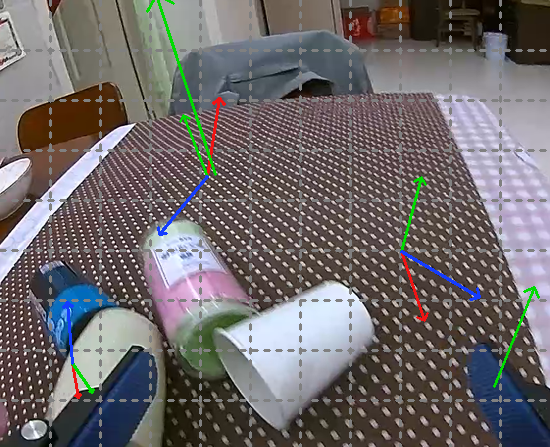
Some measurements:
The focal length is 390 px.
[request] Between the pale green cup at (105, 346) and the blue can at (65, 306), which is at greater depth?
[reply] the blue can
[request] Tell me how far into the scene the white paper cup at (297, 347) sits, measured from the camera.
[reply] approx. 21.4 cm
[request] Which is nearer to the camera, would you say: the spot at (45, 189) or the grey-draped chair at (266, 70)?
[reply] the spot at (45, 189)
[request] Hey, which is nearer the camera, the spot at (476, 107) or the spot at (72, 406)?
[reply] the spot at (72, 406)
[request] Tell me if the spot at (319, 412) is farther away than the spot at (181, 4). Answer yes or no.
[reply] no
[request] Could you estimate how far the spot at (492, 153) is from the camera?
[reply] approx. 44.6 cm
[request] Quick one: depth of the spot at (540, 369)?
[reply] approx. 21.2 cm
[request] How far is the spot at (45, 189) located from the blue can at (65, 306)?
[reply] approx. 47.0 cm
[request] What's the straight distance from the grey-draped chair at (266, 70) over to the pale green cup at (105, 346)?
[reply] approx. 83.5 cm
